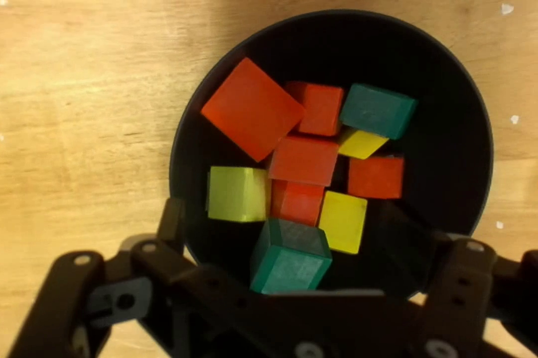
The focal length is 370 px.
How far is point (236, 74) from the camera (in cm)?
20.0
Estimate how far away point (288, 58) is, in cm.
22.1
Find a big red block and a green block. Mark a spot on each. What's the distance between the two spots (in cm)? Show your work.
Big red block: pixel (253, 110), depth ≈ 20.6 cm
Green block: pixel (376, 110), depth ≈ 20.7 cm
Gap across the image ≈ 7.0 cm
Depth gap = 20.7 - 20.6 = 0.1 cm
Total distance = √(gap across the image² + depth gap²) = √(7.0² + 0.1²) = 7.0 cm
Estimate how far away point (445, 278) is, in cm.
9.3
